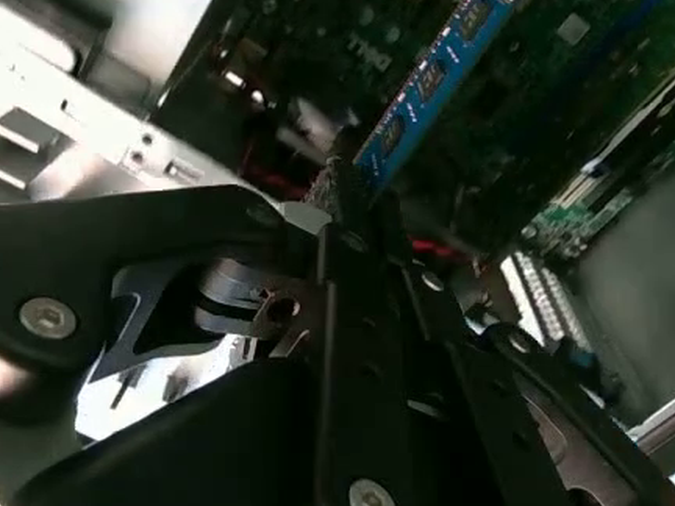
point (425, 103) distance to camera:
15 centimetres
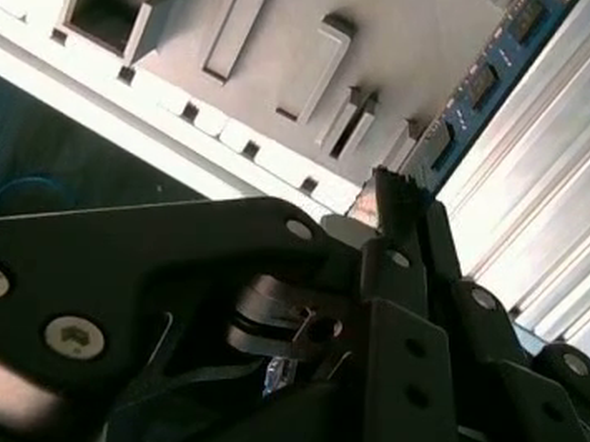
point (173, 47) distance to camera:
36 centimetres
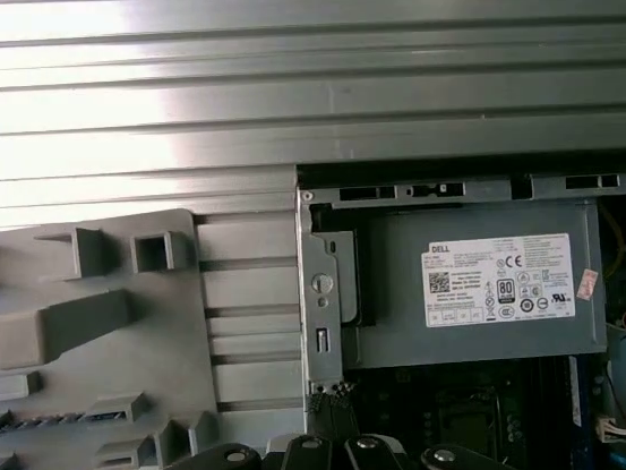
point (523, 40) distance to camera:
40 centimetres
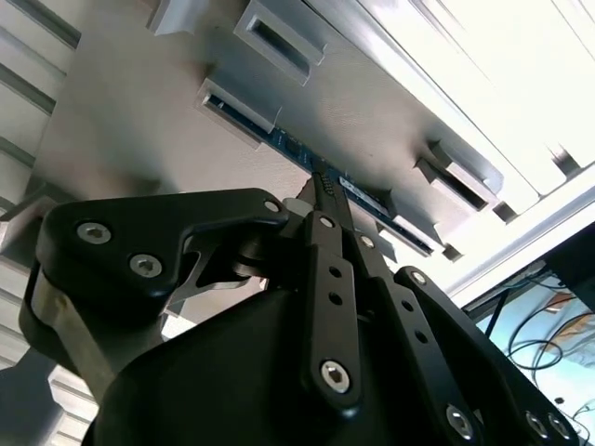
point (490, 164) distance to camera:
19 centimetres
